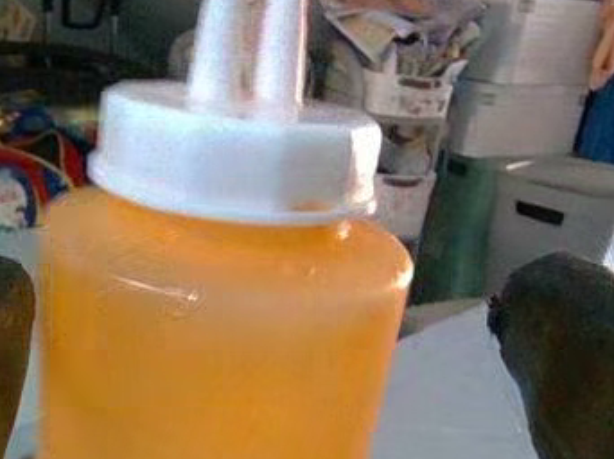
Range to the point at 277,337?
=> Roughly 3.4 inches.
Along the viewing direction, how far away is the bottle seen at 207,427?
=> Roughly 3.6 inches.
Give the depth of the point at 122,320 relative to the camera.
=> Roughly 3.4 inches.
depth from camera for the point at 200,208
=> Roughly 3.4 inches.
